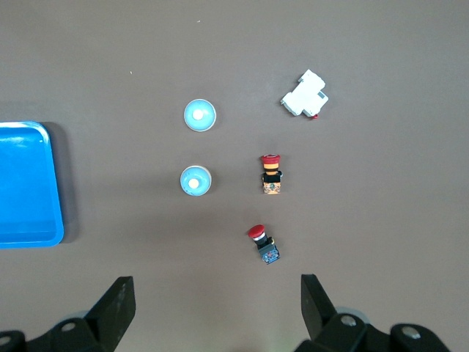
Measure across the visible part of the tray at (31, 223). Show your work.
True size: about 26.5 cm
Opposite edges: (31, 122), (31, 246)
Size in pixels = 246 - 122 = 124 px
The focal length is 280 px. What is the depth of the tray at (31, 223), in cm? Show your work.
Distance from the camera = focal length * true size / size in pixels = 280 * 26.5 / 124 = 59.8 cm
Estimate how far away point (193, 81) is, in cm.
56.5
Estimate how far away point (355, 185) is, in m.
0.59
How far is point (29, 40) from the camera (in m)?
0.56
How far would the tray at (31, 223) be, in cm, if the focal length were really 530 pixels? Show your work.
Distance from the camera = focal length * true size / size in pixels = 530 * 26.5 / 124 = 113.3 cm
